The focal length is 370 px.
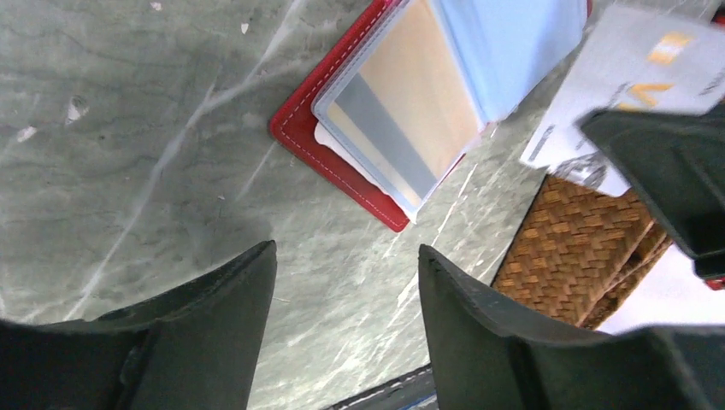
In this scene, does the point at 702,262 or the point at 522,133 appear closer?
the point at 702,262

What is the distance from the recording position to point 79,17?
0.280 ft

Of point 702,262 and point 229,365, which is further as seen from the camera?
point 702,262

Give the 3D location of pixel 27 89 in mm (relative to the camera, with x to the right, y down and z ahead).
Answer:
(-79, -28, 87)

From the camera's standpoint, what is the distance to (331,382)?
270 millimetres

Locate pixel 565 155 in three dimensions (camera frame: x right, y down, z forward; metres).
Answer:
(0.105, -0.027, 0.189)

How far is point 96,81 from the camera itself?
9.4 cm

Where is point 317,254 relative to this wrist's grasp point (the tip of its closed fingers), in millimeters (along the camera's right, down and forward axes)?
(-16, 6, 33)

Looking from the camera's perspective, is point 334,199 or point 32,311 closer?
point 32,311

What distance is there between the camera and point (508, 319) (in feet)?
0.246

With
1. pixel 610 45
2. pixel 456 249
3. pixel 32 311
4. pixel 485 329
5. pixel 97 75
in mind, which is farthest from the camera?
pixel 456 249

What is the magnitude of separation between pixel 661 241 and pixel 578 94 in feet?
0.799

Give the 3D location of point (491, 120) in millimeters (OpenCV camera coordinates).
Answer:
(68, -45, 192)

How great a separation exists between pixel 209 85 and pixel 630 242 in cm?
28.4

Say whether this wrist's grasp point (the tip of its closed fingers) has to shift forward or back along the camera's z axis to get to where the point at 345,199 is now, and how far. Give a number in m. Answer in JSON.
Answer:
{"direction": "forward", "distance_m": 0.024}

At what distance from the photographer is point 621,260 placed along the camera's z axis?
0.263 m

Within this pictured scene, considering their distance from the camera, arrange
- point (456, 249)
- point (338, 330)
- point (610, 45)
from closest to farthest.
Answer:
point (610, 45), point (338, 330), point (456, 249)

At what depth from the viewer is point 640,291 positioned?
69.0 cm

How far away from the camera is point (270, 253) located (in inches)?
5.58

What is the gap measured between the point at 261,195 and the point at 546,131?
14.0 centimetres

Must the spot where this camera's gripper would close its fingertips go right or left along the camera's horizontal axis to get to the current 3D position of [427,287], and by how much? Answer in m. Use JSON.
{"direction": "right", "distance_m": 0.029}

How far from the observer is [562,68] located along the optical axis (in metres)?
0.224

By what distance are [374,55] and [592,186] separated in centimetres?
14.4

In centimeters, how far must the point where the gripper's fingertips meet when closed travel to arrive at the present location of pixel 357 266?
6.2

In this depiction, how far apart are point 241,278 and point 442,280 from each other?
0.058 meters

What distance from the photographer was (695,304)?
0.632 metres

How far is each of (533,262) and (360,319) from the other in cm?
17.0
